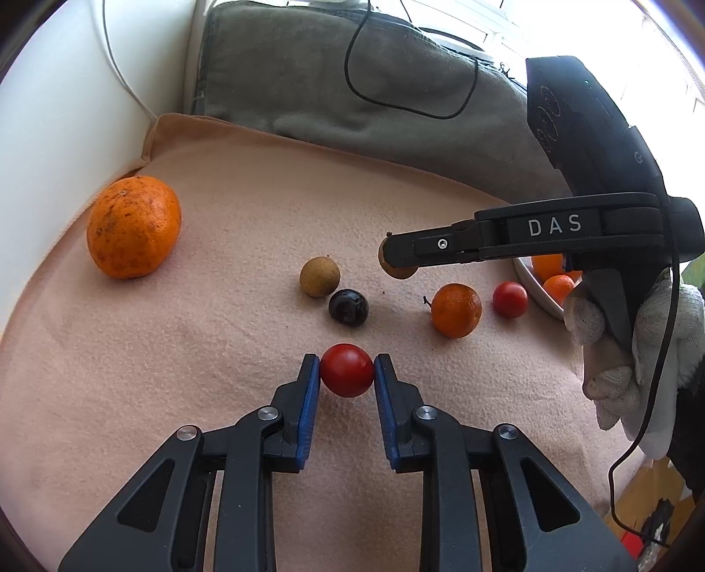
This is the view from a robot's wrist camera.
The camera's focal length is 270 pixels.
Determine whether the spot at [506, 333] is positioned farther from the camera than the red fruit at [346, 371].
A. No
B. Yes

B

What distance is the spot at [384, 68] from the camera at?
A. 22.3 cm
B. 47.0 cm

A

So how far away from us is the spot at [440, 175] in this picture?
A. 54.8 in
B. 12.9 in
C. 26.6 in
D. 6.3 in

B

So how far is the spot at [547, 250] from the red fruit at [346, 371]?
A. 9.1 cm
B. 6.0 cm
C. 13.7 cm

A

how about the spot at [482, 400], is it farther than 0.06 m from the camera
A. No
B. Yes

B

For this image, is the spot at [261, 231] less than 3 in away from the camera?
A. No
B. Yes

A

